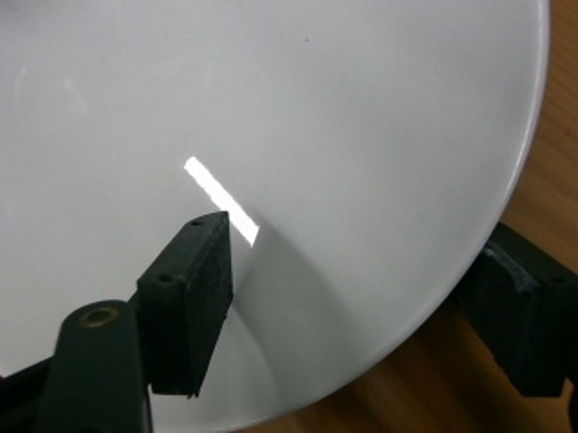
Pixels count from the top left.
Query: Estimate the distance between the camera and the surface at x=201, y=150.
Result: 10 cm
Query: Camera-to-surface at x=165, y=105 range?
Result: 11 cm
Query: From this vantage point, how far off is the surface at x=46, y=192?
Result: 12 cm
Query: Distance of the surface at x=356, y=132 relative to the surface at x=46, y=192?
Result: 10 cm
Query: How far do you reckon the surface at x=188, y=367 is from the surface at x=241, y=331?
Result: 2 cm
